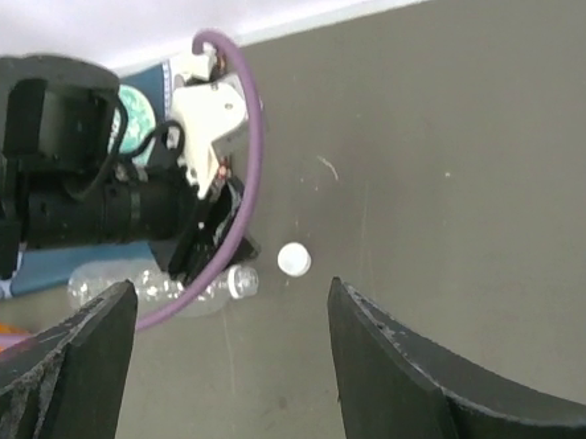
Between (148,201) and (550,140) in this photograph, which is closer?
(148,201)

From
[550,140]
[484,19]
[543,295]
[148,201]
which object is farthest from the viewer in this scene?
[484,19]

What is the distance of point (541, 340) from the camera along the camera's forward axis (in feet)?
1.407

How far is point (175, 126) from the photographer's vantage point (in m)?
0.336

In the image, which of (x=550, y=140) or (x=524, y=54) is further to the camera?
(x=524, y=54)

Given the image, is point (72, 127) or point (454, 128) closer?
point (72, 127)

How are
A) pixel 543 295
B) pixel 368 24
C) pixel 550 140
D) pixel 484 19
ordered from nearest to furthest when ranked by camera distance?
pixel 543 295, pixel 550 140, pixel 484 19, pixel 368 24

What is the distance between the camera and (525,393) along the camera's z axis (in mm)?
78

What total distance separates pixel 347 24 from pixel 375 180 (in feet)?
0.724

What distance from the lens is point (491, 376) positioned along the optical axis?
87 mm

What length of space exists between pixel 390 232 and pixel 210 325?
0.206 metres

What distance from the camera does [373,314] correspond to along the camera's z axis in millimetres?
118

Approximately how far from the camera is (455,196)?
50.1cm

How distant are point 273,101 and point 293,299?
0.249 meters

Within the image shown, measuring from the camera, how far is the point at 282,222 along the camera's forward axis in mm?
554

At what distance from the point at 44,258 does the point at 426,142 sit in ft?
1.605

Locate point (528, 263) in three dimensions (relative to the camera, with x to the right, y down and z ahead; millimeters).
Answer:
(198, 38, 455)

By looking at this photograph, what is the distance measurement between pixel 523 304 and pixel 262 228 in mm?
258

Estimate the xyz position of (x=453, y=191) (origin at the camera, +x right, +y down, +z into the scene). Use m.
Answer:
(0.150, -0.027, 0.504)

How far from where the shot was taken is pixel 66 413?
86 mm

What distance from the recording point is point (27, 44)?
0.745 meters

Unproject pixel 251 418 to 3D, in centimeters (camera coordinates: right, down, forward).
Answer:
(-3.9, 18.6, 48.1)

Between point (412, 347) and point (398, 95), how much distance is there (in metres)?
0.503
